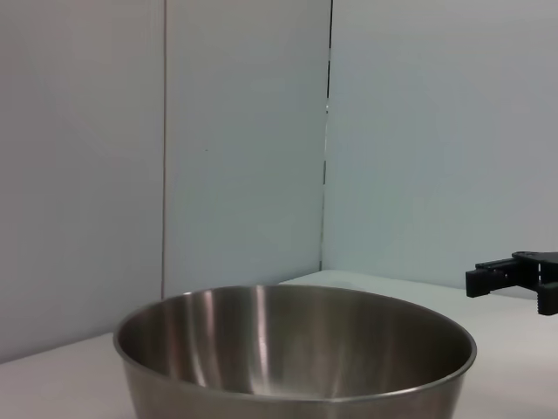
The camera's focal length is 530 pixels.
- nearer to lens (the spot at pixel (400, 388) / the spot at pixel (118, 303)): spot at pixel (400, 388)
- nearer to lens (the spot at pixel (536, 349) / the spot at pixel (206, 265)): spot at pixel (536, 349)
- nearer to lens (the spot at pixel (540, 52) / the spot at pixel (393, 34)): spot at pixel (540, 52)
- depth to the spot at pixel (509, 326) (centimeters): 65.5
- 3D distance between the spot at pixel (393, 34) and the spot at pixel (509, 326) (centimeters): 49.3
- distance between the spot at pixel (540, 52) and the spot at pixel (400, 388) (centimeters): 59.1
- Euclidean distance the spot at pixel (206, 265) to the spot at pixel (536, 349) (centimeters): 40.8
